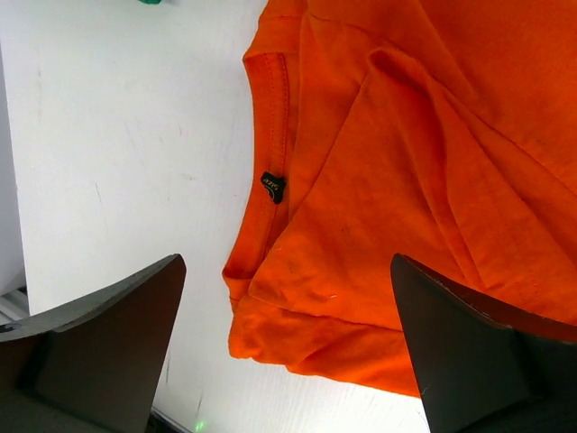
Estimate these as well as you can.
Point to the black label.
(272, 186)
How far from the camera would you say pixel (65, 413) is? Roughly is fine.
Approximately 73 millimeters.
